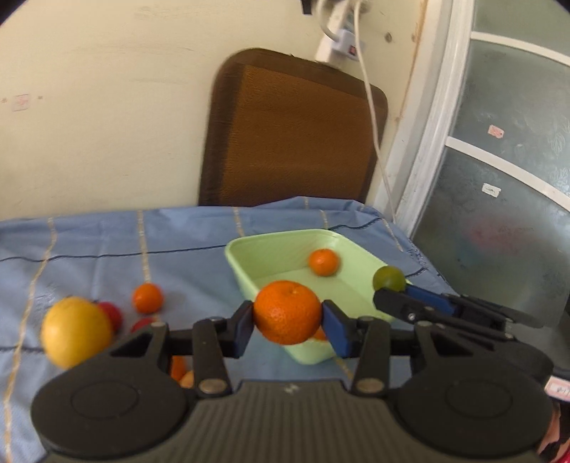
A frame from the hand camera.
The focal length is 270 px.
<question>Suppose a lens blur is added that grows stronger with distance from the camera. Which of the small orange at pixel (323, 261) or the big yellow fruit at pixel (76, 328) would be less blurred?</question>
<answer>the big yellow fruit</answer>
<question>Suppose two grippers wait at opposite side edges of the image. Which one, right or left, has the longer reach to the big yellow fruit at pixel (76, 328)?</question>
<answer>right</answer>
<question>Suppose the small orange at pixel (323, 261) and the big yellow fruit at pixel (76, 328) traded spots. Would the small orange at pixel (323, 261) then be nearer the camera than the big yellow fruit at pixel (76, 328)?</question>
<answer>yes</answer>
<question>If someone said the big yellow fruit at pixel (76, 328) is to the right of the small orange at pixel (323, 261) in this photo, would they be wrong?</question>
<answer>yes</answer>
